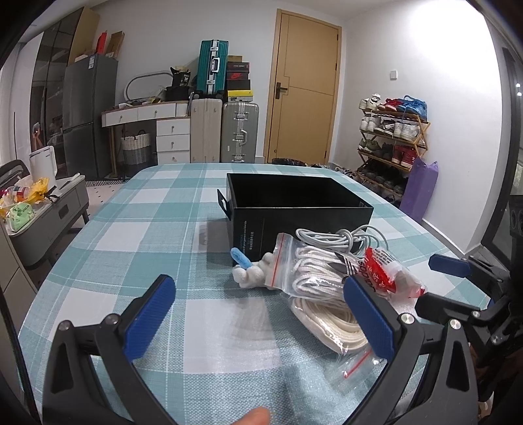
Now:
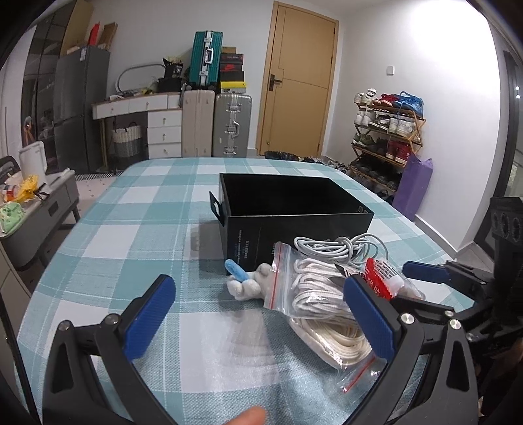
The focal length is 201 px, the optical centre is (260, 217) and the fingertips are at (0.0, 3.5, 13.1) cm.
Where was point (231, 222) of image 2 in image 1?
[237, 213]
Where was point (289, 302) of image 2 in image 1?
[290, 283]
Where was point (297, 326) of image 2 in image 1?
[298, 310]
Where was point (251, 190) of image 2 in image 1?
[256, 189]
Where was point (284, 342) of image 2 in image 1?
[286, 327]
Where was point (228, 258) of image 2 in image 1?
[234, 247]
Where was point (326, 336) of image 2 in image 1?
[326, 320]
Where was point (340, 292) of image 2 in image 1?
[339, 276]
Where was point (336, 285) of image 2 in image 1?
[335, 270]
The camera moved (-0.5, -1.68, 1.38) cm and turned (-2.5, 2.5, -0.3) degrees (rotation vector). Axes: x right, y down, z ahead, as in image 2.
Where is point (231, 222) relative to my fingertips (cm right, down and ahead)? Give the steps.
Same point in image 1: (237, 213)
Lens distortion: small
Without the rotation = (237, 213) rotated by (2.5, -2.5, 0.3) degrees = (228, 204)
Parallax in y = 204 − 222 = -18 px
Pixels from centre = 204 − 217 = -13 px
Depth = (focal length × move down − pixels from centre × move ahead) ÷ parallax = (201 × (-1.68) − (-13) × 1.38) ÷ (-18) = (-337.68 − (-17.94)) ÷ (-18) = -319.74 ÷ (-18) = 17.8 cm
Right of the camera = (x − centre x) × depth ÷ focal length = (231 − 260) × 17.8 ÷ 201 = -2.6 cm
Down from the camera = (y − centre y) × depth ÷ focal length = (222 − 217) × 17.8 ÷ 201 = 0.4 cm
From the fingertips = (right, down, depth) − fingertips = (-2.6, 0.4, 17.8) − (0.0, 3.5, 13.1) = (-2.6, -3.1, 4.7) cm
Would the fingertips close on that exact spot? no
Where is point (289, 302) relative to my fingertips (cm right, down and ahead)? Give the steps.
Same point in image 1: (290, 283)
Lens distortion: too large to triangulate
Depth by eye ≈ 13.0 cm
Right of the camera ≈ 2.0 cm
Down from the camera ≈ 5.9 cm
From the fingertips = (right, down, depth) − fingertips = (2.0, 5.9, 13.0) − (0.0, 3.5, 13.1) = (2.0, 2.4, -0.1) cm
Would the fingertips close on that exact spot? no
